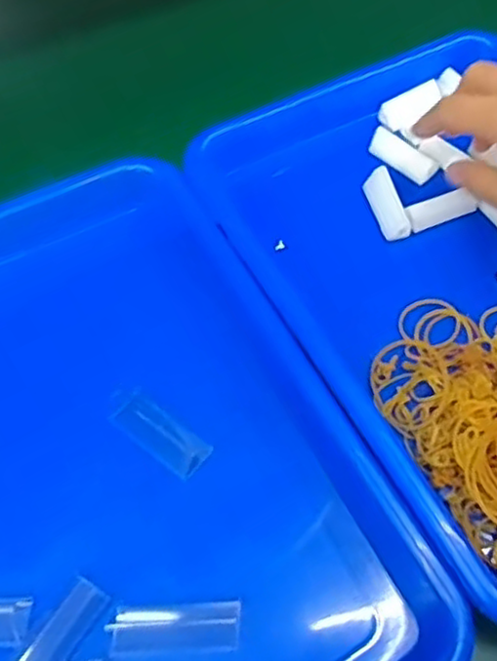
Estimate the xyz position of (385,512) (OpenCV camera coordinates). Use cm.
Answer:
(6.3, 8.2, 30.5)

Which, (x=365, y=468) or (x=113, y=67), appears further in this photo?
(x=113, y=67)

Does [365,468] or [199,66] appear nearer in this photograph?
[365,468]

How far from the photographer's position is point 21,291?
1.361 feet

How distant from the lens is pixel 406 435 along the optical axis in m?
0.34

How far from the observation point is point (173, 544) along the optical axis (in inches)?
12.98

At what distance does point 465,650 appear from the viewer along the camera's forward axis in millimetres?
271

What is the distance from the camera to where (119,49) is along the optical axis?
913 mm

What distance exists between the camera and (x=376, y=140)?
0.43 meters

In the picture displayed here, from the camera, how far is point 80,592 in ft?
1.06

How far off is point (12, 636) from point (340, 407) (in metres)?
0.17

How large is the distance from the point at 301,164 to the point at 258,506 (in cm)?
22.2

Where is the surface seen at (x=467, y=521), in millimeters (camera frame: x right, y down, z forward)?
(105, 91, 314)

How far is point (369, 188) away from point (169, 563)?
0.775 ft

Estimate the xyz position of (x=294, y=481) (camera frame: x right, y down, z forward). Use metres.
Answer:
(0.025, 0.073, 0.336)

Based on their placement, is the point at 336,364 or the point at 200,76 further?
the point at 200,76

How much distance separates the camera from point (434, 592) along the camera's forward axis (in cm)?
28.8

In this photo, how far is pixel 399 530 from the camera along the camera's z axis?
300mm

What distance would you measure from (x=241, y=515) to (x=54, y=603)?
85 millimetres

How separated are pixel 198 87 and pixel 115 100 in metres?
0.12

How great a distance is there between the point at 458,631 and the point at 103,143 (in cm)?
79.7
